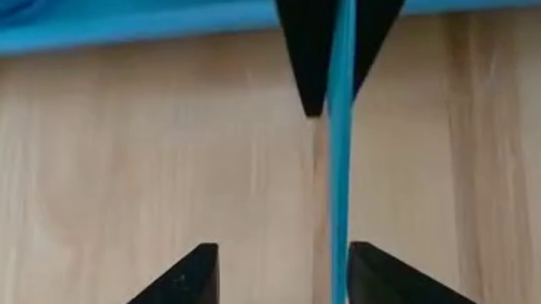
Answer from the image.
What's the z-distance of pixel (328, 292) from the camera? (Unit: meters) 0.167
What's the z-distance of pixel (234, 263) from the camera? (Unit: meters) 0.175
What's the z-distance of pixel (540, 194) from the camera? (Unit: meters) 0.166
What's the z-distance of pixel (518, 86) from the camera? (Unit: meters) 0.180
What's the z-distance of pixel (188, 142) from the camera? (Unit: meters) 0.194
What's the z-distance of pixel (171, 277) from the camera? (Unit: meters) 0.085
